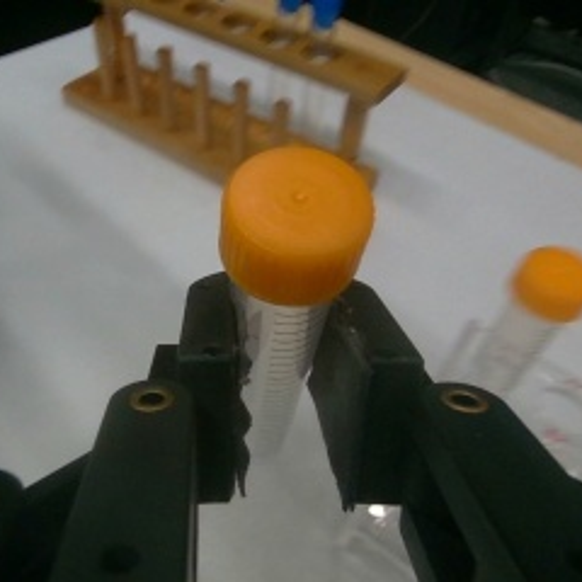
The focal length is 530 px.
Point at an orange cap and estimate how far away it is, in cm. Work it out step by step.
Pixel: (556, 284)
Opposite edges: (540, 316), (572, 251)
Span in pixels = √((572 − 540)² + (316 − 251)²) = 72 px
Real span ≈ 2.1 cm
Distance from the camera = focal length × real span ÷ span in pixels = 530 × 2.1 ÷ 72 = 15.5 cm
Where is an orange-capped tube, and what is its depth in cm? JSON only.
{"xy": [299, 209], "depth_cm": 5.9}
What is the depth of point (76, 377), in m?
0.26
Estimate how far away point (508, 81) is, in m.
1.65
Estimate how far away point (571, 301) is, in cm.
14.3
